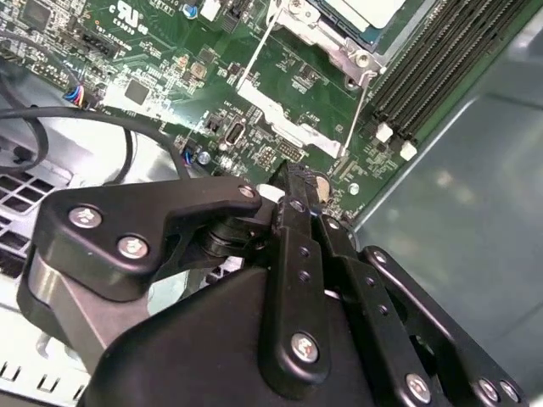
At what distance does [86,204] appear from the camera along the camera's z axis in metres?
0.07

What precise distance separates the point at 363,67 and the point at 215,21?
0.280 ft

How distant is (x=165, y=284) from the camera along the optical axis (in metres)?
0.15

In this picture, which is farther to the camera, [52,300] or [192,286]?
[192,286]

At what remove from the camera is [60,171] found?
0.22 meters

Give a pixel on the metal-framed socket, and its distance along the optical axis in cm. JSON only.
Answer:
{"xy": [338, 50], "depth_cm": 18.5}

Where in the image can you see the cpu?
(364, 11)

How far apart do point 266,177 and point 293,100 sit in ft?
0.17

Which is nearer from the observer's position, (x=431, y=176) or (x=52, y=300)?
(x=52, y=300)

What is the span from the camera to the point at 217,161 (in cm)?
21.4

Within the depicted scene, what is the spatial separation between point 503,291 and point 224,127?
16.1 cm

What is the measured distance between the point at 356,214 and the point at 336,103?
0.08 meters

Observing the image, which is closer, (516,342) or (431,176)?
(516,342)

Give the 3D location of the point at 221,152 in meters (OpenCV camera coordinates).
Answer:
(-0.031, -0.031, 0.212)

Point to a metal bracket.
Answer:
(273, 111)

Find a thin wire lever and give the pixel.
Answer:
(356, 111)

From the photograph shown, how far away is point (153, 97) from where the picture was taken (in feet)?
0.64

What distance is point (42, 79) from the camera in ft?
0.61

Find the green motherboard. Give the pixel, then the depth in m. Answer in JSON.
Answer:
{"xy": [170, 51], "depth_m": 0.184}

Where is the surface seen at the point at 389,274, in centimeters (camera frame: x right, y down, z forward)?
(4.1, 2.5, 11.5)

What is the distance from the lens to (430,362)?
99 mm

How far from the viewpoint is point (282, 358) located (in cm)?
6.1
